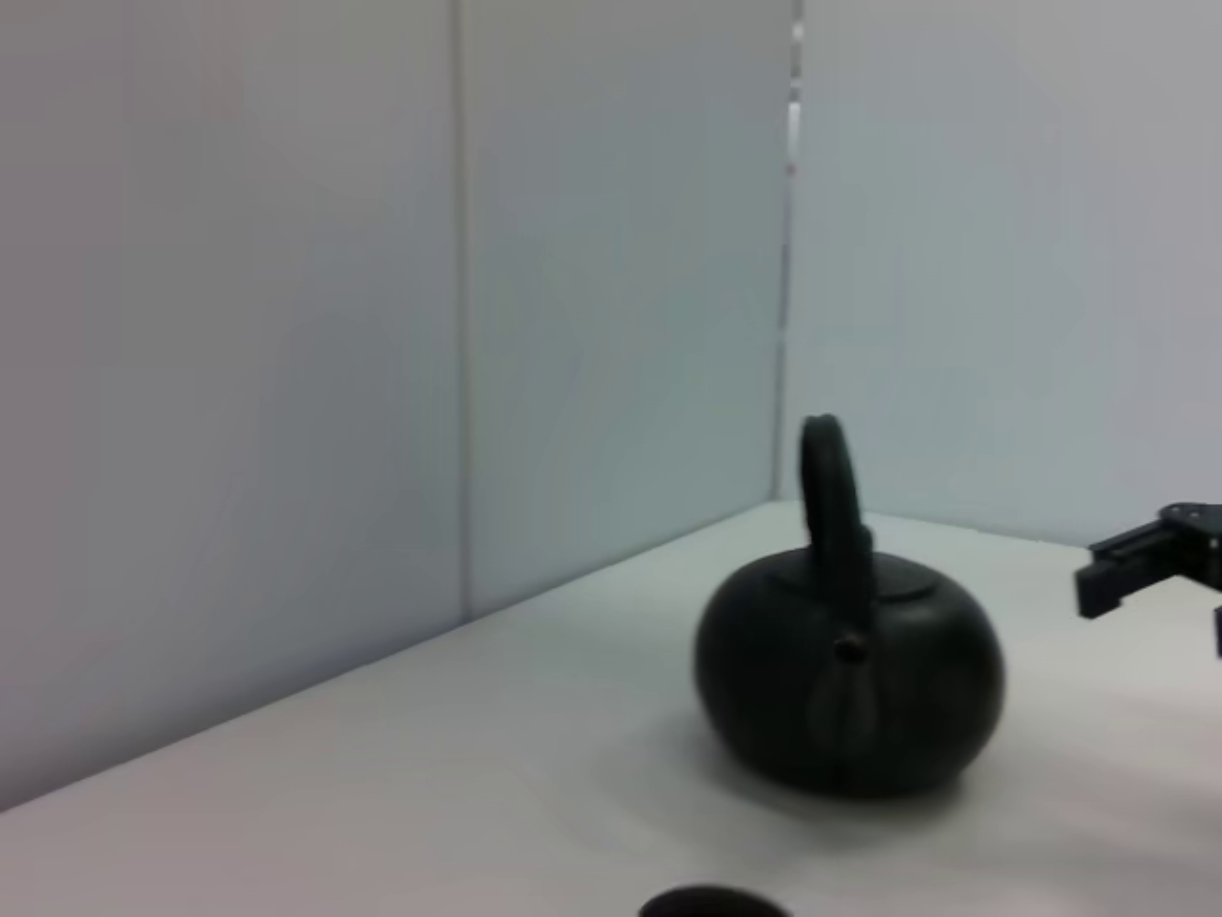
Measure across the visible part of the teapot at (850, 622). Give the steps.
Real span ≈ 11.5 cm
Endpoints: (714, 728), (924, 566)
Span in the image = √((924 - 714)² + (728 - 566)²) = 265 px
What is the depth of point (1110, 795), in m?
0.497
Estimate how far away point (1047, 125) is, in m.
0.834
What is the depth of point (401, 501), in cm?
63.3
